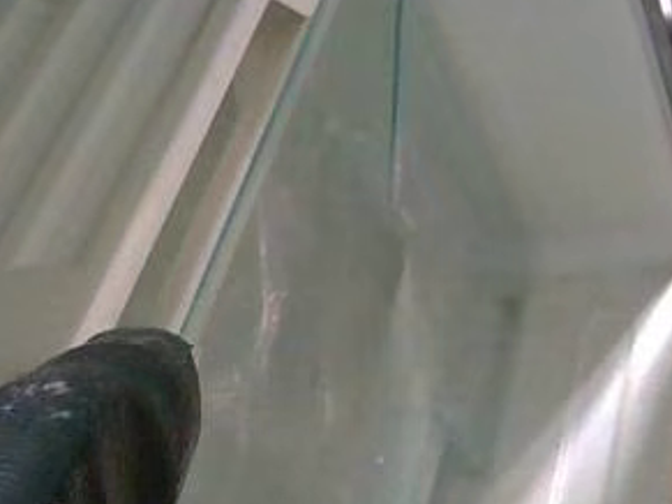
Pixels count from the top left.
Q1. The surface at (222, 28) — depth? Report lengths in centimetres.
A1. Roughly 26.0 cm from the viewpoint.

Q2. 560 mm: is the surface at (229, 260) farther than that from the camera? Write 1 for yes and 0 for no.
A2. 0

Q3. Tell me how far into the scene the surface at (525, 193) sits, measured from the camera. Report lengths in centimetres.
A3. 43.4 cm, roughly.

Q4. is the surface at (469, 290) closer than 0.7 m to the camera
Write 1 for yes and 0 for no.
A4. 1

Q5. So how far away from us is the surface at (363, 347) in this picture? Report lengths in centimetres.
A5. It's roughly 33.3 cm from the lens.

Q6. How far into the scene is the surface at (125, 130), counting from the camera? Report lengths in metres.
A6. 0.247 m.

